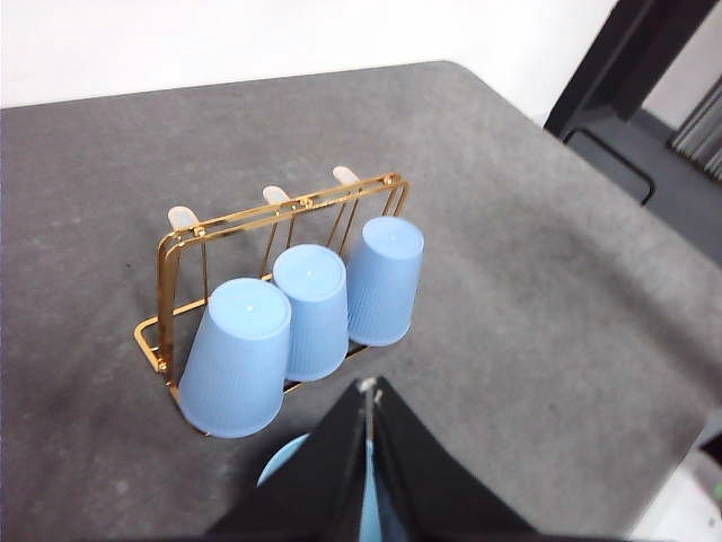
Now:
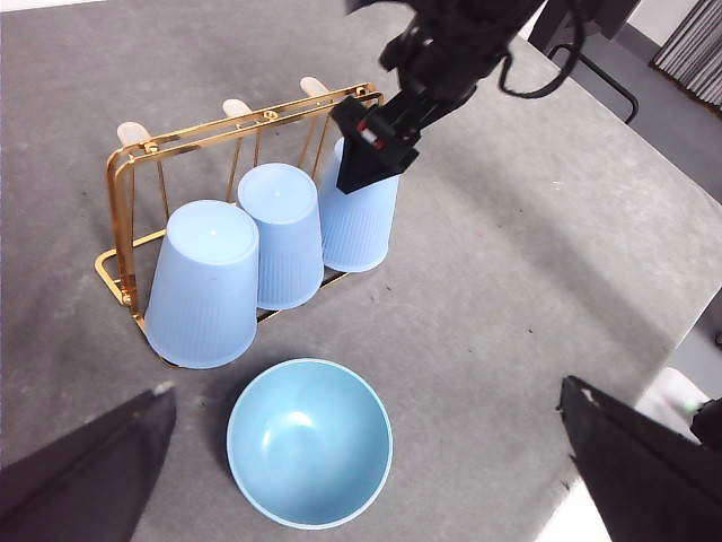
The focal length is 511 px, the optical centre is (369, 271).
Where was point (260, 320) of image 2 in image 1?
[285, 390]
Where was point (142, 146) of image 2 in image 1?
[192, 230]
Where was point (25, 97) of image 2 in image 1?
[81, 177]
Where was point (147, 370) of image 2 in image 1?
[177, 437]
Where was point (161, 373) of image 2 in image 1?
[190, 440]
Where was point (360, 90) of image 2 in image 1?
[387, 180]
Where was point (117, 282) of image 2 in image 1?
[154, 350]
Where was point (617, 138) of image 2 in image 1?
[634, 219]
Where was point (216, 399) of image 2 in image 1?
[241, 468]
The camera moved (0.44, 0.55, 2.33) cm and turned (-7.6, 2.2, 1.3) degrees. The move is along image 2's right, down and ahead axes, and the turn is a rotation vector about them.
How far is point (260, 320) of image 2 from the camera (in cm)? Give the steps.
Same point in image 1: (285, 390)
Lens distortion: small
Corrected for the turn = (285, 390) rotated by (7.6, -2.2, -1.3) degrees = (269, 323)
Shift in x = 269 − 260 = 9 px, too small to triangulate
Estimated depth ≈ 48.1 cm
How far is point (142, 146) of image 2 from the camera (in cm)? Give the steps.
Same point in image 1: (192, 230)
Lens distortion: small
Corrected for the turn = (192, 230) rotated by (7.6, -2.2, -1.3) degrees = (164, 164)
Shift in x = 164 − 142 = 22 px
Pixels from centre = 164 − 369 = -205 px
Depth = (focal length × move right − pixels from centre × move ahead) ÷ shift = (511 × 0.44 − (-205) × 2.33) ÷ 22 = (224.84 − (-477.65)) ÷ 22 = 702.49 ÷ 22 = 31.9 cm
